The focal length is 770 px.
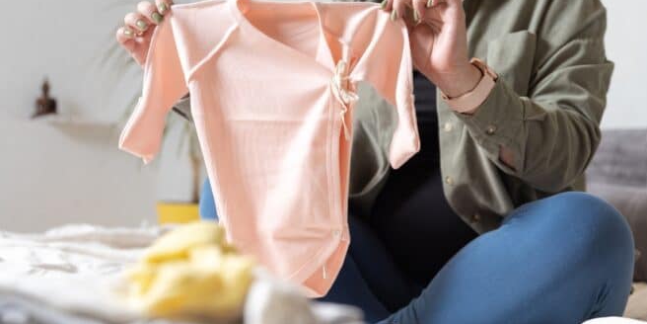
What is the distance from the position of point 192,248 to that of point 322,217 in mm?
596

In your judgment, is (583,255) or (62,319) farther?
(583,255)

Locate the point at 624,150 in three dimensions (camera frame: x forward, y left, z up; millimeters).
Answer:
(2119, -824, 31)

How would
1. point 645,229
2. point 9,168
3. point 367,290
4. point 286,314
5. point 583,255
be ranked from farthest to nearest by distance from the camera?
point 9,168, point 645,229, point 367,290, point 583,255, point 286,314

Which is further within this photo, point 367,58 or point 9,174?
point 9,174

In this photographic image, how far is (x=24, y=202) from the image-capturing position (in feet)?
10.0

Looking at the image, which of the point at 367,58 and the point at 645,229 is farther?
the point at 645,229

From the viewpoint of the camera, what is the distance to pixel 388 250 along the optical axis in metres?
1.28

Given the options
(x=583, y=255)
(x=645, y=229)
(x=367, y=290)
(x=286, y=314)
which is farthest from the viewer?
(x=645, y=229)

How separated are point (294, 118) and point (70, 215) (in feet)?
7.88

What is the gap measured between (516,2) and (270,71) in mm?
440

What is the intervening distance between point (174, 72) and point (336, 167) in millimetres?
270

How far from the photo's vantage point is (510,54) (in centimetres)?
120

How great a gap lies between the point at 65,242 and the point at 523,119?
3.32 feet

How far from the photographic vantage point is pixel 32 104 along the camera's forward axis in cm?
328

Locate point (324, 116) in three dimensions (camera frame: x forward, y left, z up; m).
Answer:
(1.05, 0.00, 0.06)

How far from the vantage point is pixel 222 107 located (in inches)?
42.7

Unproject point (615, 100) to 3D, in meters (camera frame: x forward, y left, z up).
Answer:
(2.32, -0.88, 0.19)

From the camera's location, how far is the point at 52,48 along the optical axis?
333 centimetres

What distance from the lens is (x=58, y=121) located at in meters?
3.14

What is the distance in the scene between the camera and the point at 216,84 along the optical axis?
108 centimetres

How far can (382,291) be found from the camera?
4.05ft

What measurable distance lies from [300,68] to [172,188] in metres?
2.56
